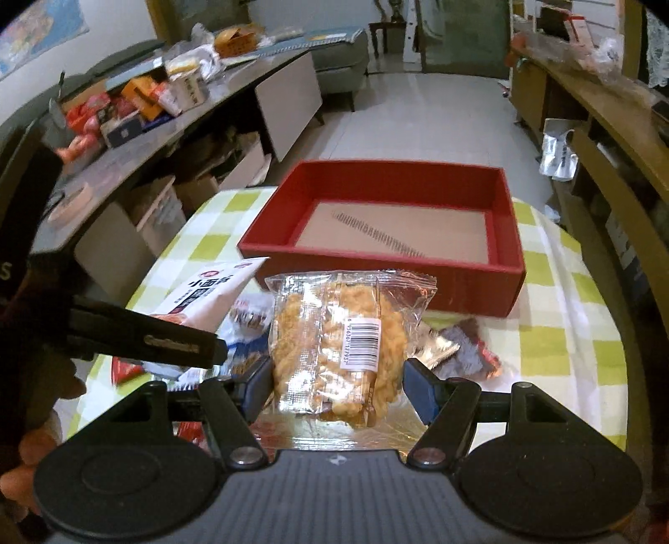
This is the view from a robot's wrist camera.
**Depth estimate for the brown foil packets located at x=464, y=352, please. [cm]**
24.8

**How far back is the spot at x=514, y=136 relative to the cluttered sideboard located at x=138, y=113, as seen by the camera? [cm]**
49.5

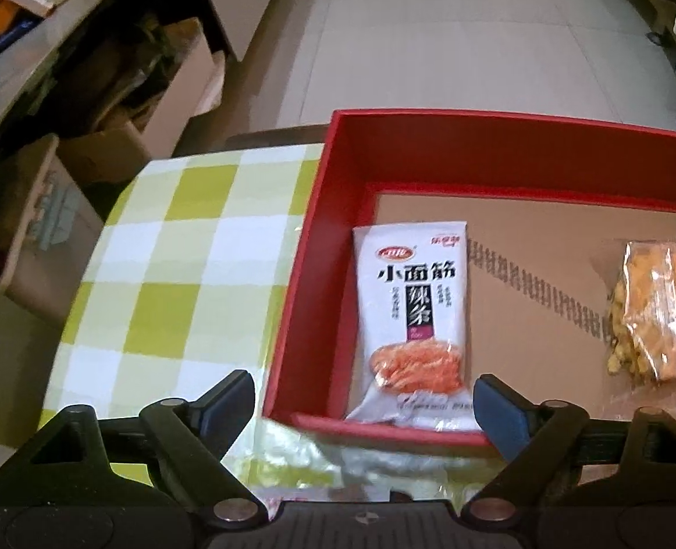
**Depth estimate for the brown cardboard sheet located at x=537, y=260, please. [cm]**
25.3

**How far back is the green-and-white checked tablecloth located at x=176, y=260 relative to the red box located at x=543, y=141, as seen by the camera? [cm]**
7.4

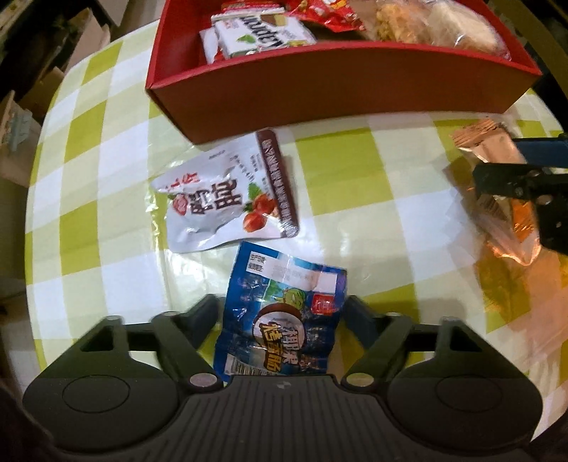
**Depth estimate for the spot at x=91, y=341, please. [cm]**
6.8

